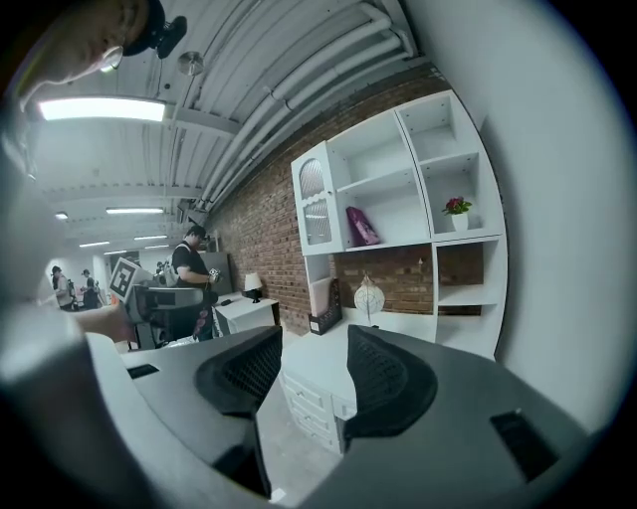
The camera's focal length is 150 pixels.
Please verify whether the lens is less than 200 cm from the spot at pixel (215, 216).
no
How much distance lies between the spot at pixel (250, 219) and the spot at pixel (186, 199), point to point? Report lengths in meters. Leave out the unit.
2.403
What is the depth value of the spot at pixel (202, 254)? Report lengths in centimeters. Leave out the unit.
223.5
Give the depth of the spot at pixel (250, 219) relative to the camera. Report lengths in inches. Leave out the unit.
78.7
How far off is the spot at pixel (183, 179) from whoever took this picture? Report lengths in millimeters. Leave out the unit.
2119
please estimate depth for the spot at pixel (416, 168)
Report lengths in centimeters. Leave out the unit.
51.0
